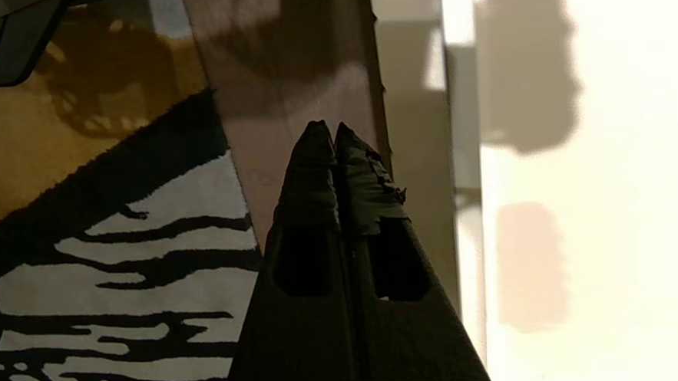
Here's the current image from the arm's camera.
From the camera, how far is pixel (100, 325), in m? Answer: 0.873 m
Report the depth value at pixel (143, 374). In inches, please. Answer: 36.2 in
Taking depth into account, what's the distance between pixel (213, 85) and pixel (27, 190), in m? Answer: 0.393 m
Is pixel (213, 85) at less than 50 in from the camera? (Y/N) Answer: Y
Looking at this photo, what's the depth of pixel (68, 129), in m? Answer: 0.679 m
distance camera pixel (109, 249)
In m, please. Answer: 0.779 m
